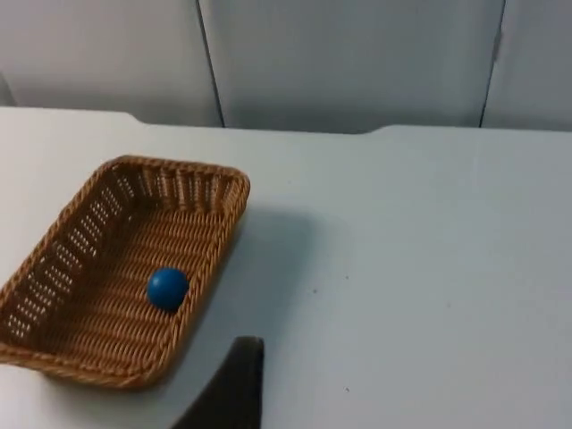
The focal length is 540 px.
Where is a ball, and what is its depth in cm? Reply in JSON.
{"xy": [168, 289], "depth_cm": 52.3}
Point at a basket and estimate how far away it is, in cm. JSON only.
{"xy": [179, 165], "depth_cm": 62.8}
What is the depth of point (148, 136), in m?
0.806
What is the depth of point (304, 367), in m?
0.492
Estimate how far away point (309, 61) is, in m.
0.762
